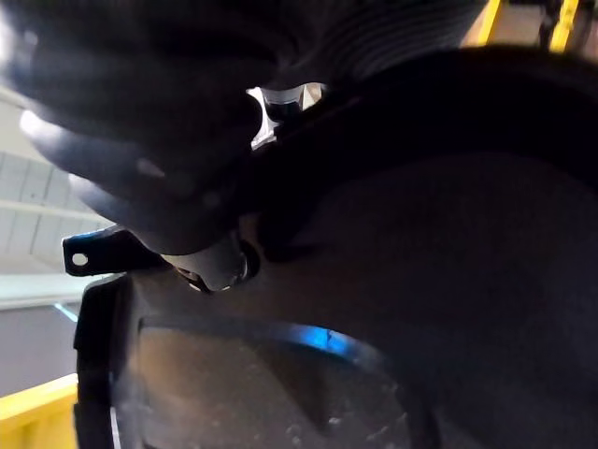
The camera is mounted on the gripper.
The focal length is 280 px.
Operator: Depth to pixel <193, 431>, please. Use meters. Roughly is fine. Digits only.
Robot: 0.13
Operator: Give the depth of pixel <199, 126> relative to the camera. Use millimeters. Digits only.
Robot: 50
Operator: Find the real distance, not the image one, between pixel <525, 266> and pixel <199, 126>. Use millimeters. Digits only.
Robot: 76
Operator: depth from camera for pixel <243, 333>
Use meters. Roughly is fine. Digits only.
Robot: 0.11
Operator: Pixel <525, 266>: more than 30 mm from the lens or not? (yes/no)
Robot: yes
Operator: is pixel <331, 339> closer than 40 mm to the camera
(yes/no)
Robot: no
